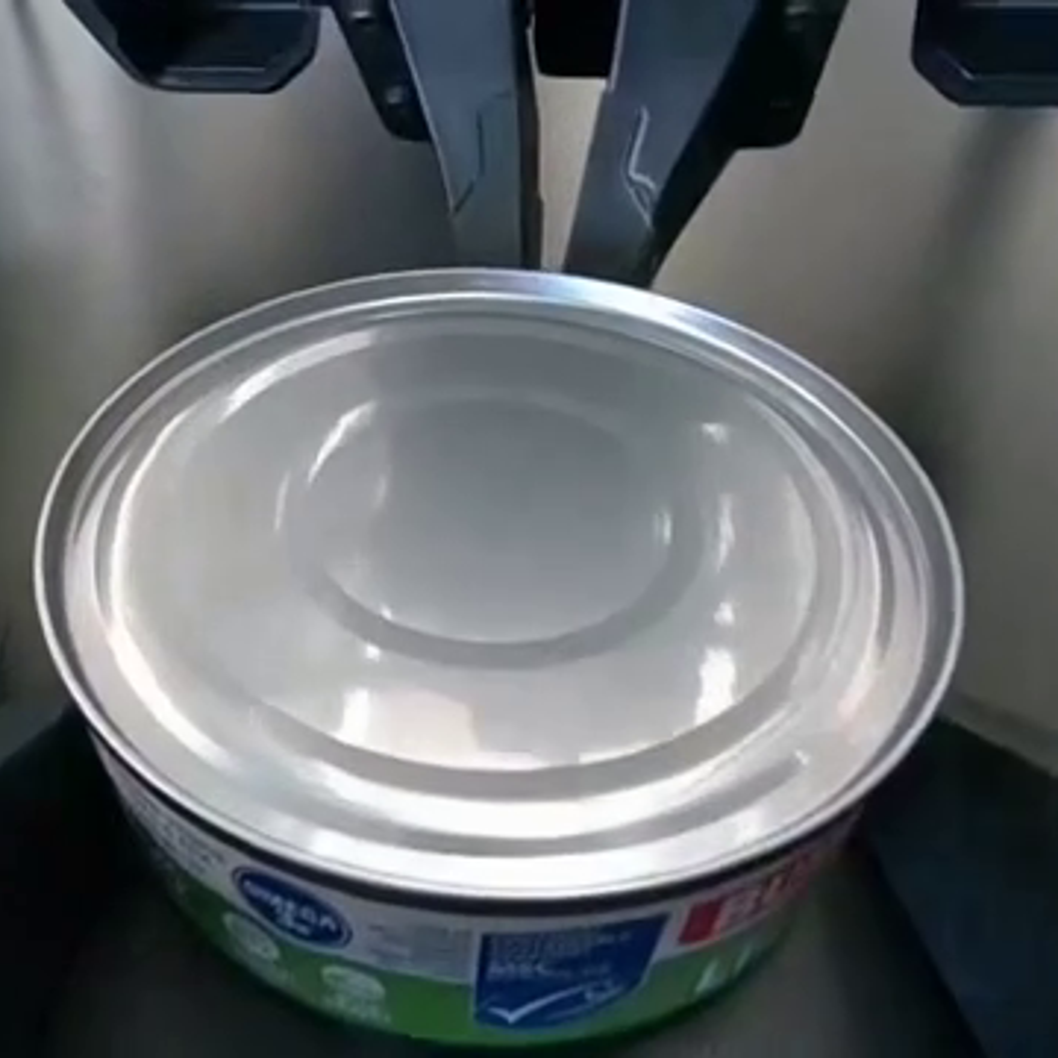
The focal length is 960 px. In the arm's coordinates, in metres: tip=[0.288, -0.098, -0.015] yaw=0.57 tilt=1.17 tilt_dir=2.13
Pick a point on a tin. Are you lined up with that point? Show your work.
Tin: at (498, 559)
Going straight down, the gripper lands at: (487, 704)
Error right in the picture ≈ -0.002 m
Error up in the picture ≈ -0.006 m, after correcting for the viewing angle (in raw pixels, the point is above the landing spot)
Picture right, in the arm's axes = (cos(yaw), sin(yaw)) = (cos(0.57), sin(0.57)) = (0.842, 0.540)
Picture up, in the arm's axes = (-sin(yaw), cos(yaw)) = (-0.540, 0.842)
Move = error right × picture right + error up × picture up = -0.002 × (0.842, 0.540) + (-0.006) × (-0.540, 0.842) = (0.002, -0.006) m
Target = tip + move = (0.288, -0.098) + (0.002, -0.006) = (0.290, -0.104) m
Distance to move = √(0.002² + (-0.006)²) = 0.006 m
Lined up (within 0.02 m)? 0.006 < 0.02, so yes
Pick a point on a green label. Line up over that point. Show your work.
Green label: at (454, 980)
Going straight down, the gripper lands at: (487, 704)
Error right in the picture ≈ -0.006 m
Error up in the picture ≈ -0.037 m
Picture right, in the arm's axes = (cos(yaw), sin(yaw)) = (cos(0.57), sin(0.57)) = (0.842, 0.540)
Picture up, in the arm's axes = (-sin(yaw), cos(yaw)) = (-0.540, 0.842)
Move = error right × picture right + error up × picture up = -0.006 × (0.842, 0.540) + (-0.037) × (-0.540, 0.842) = (0.015, -0.034) m
Target = tip + move = (0.288, -0.098) + (0.015, -0.034) = (0.303, -0.132) m
Distance to move = √(0.015² + (-0.034)²) = 0.037 m
Lined up before moving (within 0.02 m)? 0.037 ≥ 0.02, so no
